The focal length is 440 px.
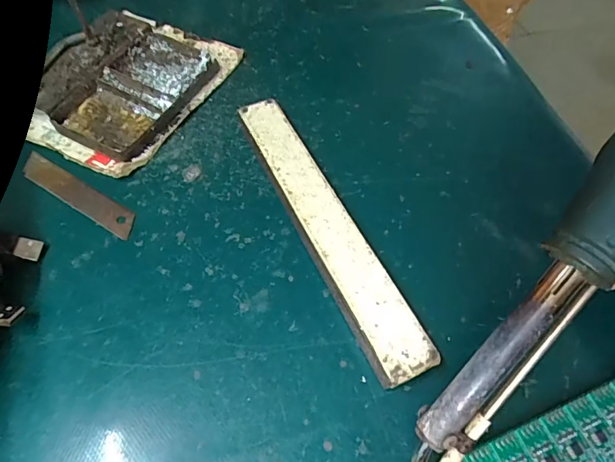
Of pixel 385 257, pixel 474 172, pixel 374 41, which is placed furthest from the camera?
pixel 374 41

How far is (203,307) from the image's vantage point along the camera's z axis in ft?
0.78

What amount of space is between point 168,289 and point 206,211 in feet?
0.18

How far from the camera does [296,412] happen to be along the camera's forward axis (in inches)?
8.24

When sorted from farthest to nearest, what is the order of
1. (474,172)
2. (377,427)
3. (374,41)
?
1. (374,41)
2. (474,172)
3. (377,427)

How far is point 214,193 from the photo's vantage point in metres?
0.28

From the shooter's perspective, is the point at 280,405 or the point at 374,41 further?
the point at 374,41

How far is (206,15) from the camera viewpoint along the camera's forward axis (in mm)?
386

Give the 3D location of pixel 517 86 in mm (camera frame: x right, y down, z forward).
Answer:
(163, -112, 341)

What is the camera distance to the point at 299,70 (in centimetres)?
34.7

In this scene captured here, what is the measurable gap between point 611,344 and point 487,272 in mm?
68

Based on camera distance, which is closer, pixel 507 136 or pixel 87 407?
pixel 87 407

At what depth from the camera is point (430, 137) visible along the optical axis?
30.6 cm

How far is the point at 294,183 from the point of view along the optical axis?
26.2 centimetres

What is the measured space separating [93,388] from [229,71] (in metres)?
0.24

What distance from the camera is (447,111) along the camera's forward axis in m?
0.32

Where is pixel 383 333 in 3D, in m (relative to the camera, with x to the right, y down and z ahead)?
(0.036, 0.049, 0.212)

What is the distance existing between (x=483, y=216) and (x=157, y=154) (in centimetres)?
21.6

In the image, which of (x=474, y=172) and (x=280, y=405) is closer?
(x=280, y=405)

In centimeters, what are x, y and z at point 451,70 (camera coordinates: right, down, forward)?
(11.4, -12.7, 35.0)

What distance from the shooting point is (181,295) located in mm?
242

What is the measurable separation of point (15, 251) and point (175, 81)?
0.15 metres

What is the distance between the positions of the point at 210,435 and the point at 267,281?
0.269ft
